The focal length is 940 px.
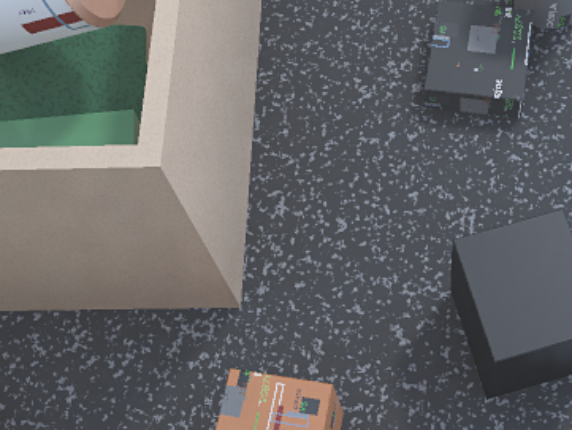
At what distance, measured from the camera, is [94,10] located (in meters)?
0.549

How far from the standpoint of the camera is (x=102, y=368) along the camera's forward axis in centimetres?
68.4

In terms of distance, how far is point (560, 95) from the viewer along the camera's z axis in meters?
0.722

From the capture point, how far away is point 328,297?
2.235ft

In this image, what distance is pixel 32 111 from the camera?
630 mm

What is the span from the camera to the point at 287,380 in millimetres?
580

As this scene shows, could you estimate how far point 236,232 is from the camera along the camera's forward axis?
0.679 m
